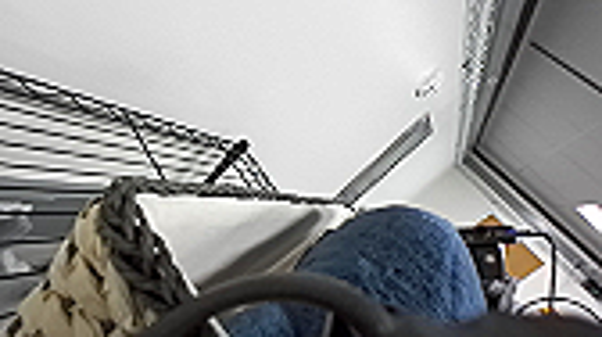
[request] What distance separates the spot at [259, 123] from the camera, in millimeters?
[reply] Maybe 897 millimeters.
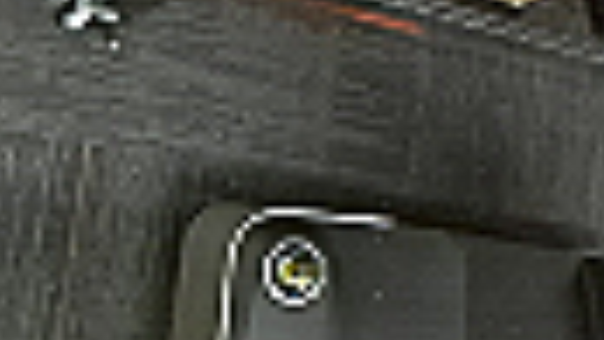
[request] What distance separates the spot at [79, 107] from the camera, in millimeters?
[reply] Maybe 745 millimeters.
